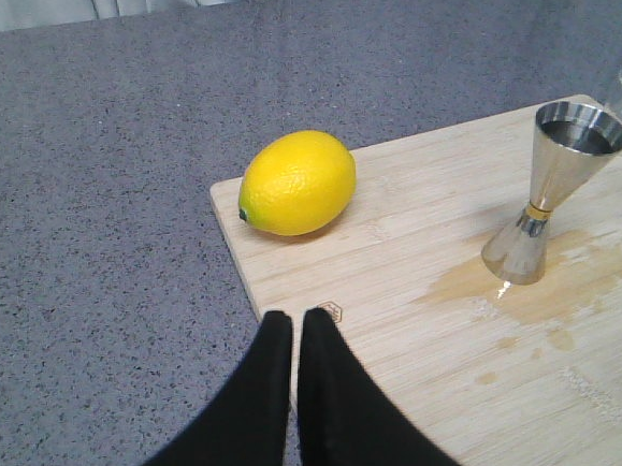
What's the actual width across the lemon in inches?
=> 3.0
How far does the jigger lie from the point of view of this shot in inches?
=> 11.8
